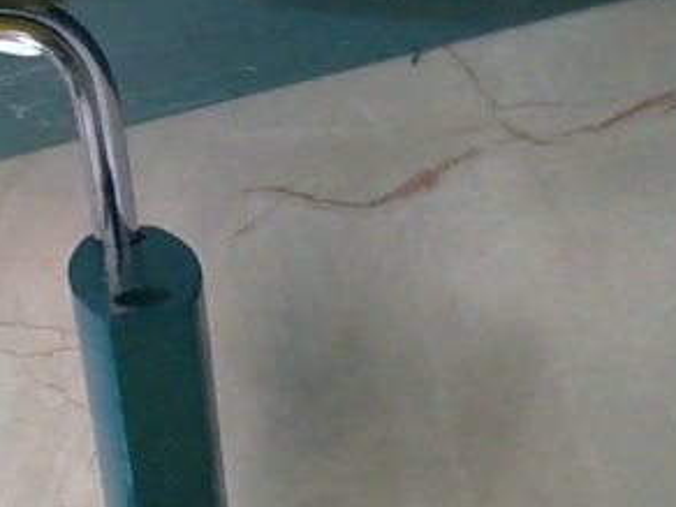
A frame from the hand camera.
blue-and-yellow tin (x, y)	No blue-and-yellow tin visible.
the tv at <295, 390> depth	Tv not found.
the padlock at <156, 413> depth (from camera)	7.5 centimetres.
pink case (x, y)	Not found.
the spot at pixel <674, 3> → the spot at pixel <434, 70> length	2.3 centimetres.
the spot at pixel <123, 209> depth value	7.3 centimetres.
